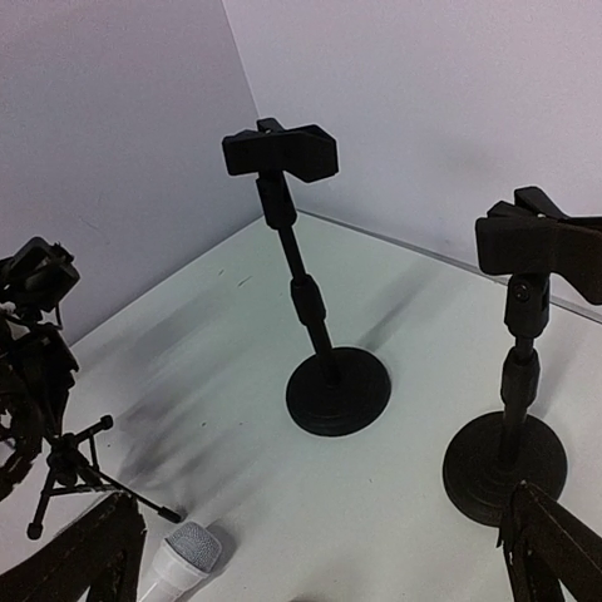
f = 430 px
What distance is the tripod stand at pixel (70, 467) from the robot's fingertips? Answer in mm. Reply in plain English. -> Straight-line range from the fingertips to the tripod stand at pixel (70, 467): 351 mm.
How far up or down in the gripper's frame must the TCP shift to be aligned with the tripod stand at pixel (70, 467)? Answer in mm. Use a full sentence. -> The TCP, moving up or down in the gripper frame to center on the tripod stand at pixel (70, 467), needs to go 198 mm down.
